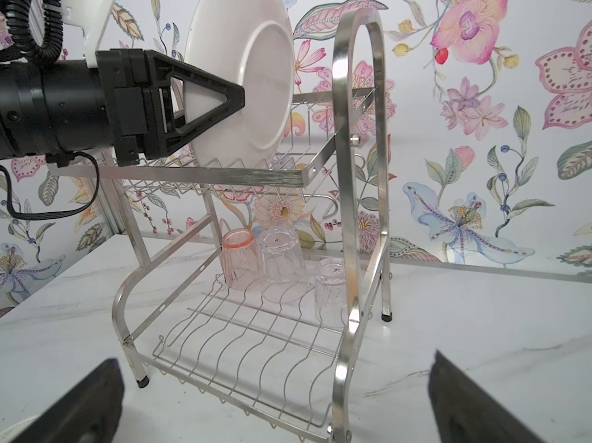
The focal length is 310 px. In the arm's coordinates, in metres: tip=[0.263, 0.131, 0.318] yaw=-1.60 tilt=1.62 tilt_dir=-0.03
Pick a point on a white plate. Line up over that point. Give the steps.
White plate: at (239, 44)
Going straight down, the gripper lands: below the image
Error right in the image ~ -0.012 m
Error up in the image ~ 0.224 m
Image right, in the arm's axes = (cos(yaw), sin(yaw)) = (cos(-1.60), sin(-1.60)) = (-0.029, -1.000)
Image up, in the arm's axes = (-sin(yaw), cos(yaw)) = (1.000, -0.029)
Move = error right * image right + error up * image up = -0.012 * (-0.029, -1.000) + 0.224 * (1.000, -0.029) = (0.224, 0.006) m
Target = tip + move = (0.263, 0.131) + (0.224, 0.006) = (0.487, 0.137) m
Distance to move = sqrt(0.224**2 + 0.006**2) = 0.224 m
Lined up to begin with (within 0.02 m)? 0.224 >= 0.02, so no
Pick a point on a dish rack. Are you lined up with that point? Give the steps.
Dish rack: at (248, 344)
Going straight down, the gripper lands: below the image
Error right in the image ~ -0.084 m
Error up in the image ~ 0.301 m
Image right, in the arm's axes = (cos(yaw), sin(yaw)) = (cos(-1.60), sin(-1.60)) = (-0.029, -1.000)
Image up, in the arm's axes = (-sin(yaw), cos(yaw)) = (1.000, -0.029)
Move = error right * image right + error up * image up = -0.084 * (-0.029, -1.000) + 0.301 * (1.000, -0.029) = (0.303, 0.075) m
Target = tip + move = (0.263, 0.131) + (0.303, 0.075) = (0.566, 0.206) m
Distance to move = sqrt(0.303**2 + 0.075**2) = 0.312 m
Lined up (within 0.02 m)? 0.312 >= 0.02, so no
